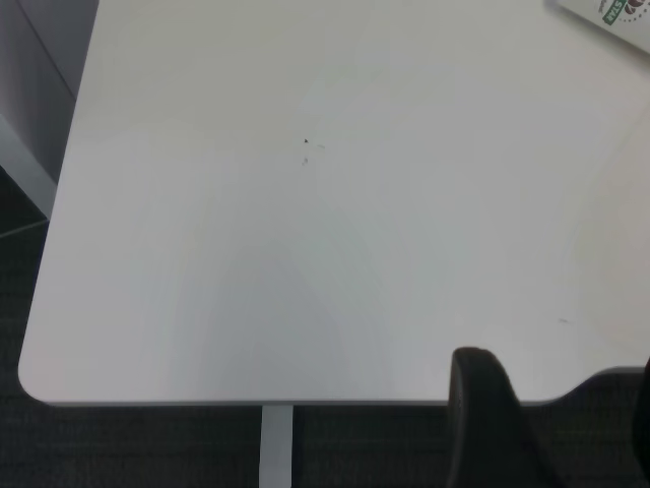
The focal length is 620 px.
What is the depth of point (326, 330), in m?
0.502
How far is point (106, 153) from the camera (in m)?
0.582
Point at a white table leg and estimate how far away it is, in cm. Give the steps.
Position in the image: (276, 442)
Endpoints: (260, 446), (292, 447)
Size in the image = √((292 - 260)² + (447 - 446)²) = 32 px
Real size ≈ 6.4 cm
Distance from the camera = focal length × real size / size in the image = 620 × 6.4 / 32 = 124.0 cm
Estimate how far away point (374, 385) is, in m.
0.483
